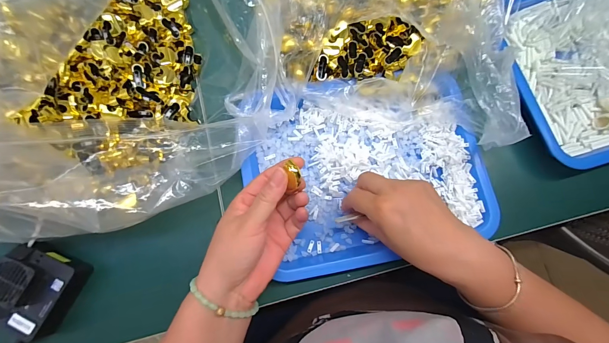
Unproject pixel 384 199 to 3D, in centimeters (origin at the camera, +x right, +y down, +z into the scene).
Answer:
(7.6, 2.6, 28.9)

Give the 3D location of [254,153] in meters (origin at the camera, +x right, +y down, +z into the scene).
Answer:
(-0.061, -0.022, 0.373)

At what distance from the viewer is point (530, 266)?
1.091 metres

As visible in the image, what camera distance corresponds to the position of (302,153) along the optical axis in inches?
15.05

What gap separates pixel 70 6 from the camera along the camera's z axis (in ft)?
1.211

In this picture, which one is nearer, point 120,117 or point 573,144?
point 120,117

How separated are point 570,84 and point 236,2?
443mm

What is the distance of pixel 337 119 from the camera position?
38.5 cm

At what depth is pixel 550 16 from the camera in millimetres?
431

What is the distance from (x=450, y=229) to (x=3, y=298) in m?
0.432

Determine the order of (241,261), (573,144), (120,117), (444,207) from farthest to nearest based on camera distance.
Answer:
1. (573,144)
2. (120,117)
3. (444,207)
4. (241,261)

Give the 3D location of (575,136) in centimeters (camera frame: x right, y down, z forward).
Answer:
(35.3, -4.5, 39.6)

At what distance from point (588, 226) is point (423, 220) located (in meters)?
0.619

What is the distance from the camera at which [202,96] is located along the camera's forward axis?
0.394 m

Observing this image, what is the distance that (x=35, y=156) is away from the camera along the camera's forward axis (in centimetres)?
31.9

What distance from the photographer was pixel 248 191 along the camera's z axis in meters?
0.297

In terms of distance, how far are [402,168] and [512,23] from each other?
26.9cm

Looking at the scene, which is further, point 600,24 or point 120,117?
point 600,24

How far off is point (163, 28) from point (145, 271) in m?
0.312

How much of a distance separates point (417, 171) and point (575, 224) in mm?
536

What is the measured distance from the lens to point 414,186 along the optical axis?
0.302 metres

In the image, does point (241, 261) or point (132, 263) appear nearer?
point (241, 261)

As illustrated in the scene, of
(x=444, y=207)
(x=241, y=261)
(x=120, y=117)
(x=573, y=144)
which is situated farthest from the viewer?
(x=573, y=144)
